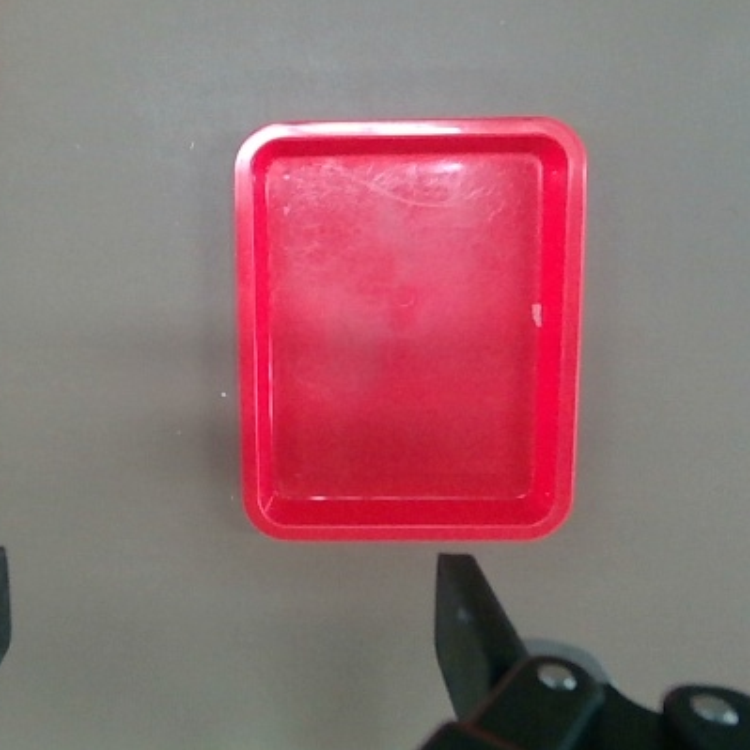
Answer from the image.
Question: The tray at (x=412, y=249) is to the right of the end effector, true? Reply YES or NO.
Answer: YES

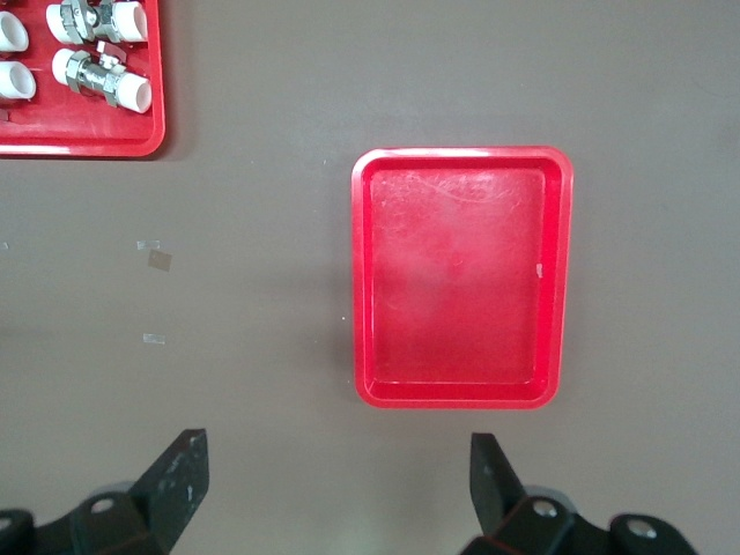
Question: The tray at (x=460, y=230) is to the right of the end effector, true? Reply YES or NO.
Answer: YES

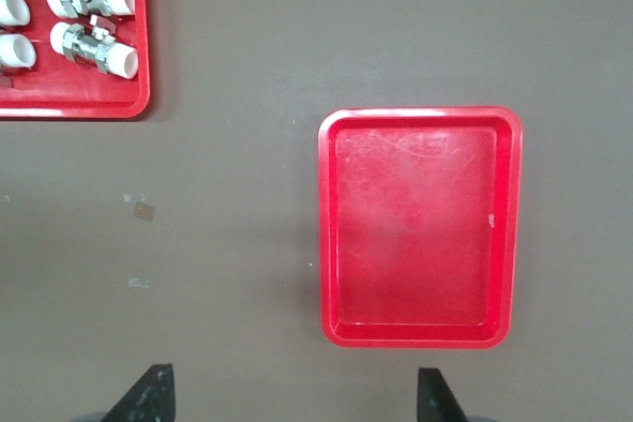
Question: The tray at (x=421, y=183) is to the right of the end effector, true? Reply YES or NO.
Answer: YES

